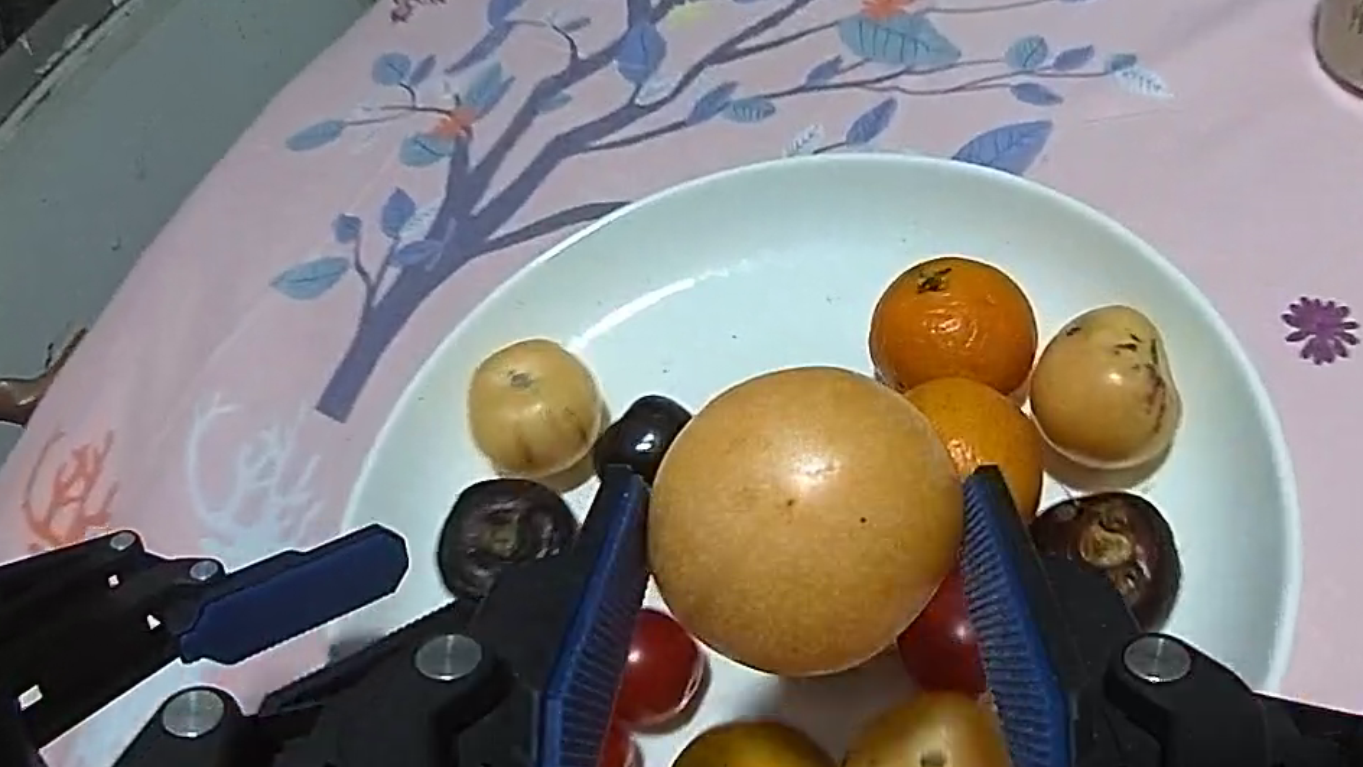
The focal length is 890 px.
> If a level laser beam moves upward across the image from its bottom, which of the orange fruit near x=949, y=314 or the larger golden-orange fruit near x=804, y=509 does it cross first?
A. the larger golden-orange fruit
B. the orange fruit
A. the larger golden-orange fruit
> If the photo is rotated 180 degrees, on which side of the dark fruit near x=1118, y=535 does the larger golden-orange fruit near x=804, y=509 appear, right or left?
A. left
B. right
B. right
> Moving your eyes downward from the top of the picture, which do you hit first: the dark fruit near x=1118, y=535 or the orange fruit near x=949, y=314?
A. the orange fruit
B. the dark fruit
A. the orange fruit
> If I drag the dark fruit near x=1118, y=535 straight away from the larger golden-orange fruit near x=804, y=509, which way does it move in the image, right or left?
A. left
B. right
B. right
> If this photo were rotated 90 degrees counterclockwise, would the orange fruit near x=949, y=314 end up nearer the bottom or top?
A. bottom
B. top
B. top
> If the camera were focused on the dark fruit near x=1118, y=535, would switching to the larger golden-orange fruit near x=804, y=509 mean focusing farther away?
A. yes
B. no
B. no
